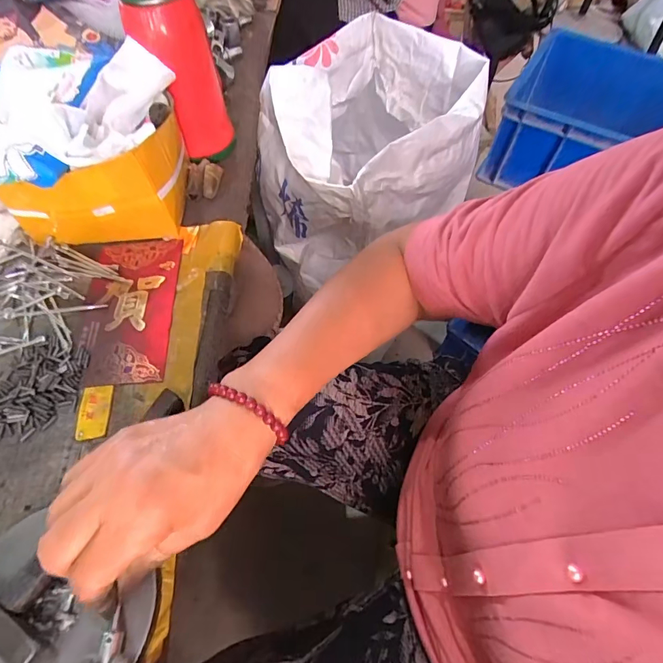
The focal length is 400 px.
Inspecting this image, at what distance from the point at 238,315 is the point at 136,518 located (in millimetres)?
547

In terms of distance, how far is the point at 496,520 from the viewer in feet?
0.904

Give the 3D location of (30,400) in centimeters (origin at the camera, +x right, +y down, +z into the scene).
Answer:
(-25.1, 5.7, 33.7)

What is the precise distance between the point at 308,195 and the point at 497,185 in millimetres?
367

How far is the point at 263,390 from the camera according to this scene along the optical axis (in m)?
0.276

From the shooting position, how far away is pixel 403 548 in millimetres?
403

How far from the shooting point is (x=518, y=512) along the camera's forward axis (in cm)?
26.3

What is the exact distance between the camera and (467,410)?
0.314 metres

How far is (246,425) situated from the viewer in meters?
0.265

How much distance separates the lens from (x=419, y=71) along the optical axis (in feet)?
2.238

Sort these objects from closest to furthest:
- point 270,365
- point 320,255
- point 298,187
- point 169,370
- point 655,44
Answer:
point 270,365 → point 169,370 → point 298,187 → point 320,255 → point 655,44

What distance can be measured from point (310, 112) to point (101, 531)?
534mm

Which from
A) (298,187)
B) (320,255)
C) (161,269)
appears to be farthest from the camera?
(320,255)

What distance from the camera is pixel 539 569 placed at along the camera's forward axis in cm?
24.6

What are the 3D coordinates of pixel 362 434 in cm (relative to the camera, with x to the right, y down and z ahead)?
(3.6, 11.8, 46.3)

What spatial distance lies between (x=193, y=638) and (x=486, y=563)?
2.238ft

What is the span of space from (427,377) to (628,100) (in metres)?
0.629

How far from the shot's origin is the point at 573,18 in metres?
2.106

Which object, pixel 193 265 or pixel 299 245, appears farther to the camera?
pixel 299 245

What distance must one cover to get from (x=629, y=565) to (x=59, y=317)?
461mm

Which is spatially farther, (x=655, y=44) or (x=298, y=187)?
(x=655, y=44)

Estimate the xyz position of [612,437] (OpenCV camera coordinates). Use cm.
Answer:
(15.1, 5.7, 21.7)

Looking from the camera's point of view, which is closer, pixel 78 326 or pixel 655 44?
pixel 78 326
